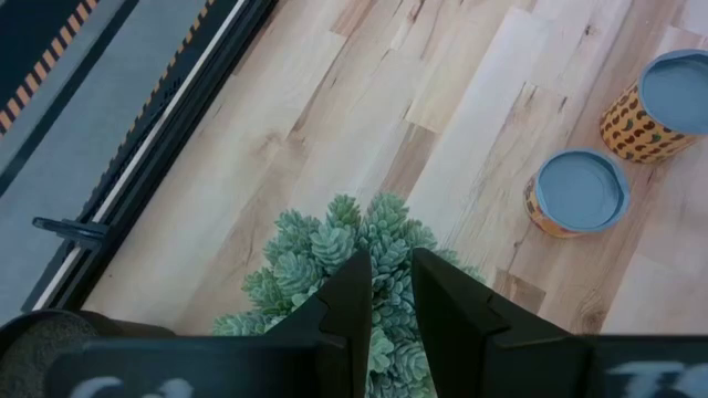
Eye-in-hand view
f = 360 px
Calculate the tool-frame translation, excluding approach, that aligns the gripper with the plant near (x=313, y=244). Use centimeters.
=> Go 3.2 cm left and 2.6 cm down.
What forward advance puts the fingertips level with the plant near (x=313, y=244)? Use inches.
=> Approximately 2.6 in.
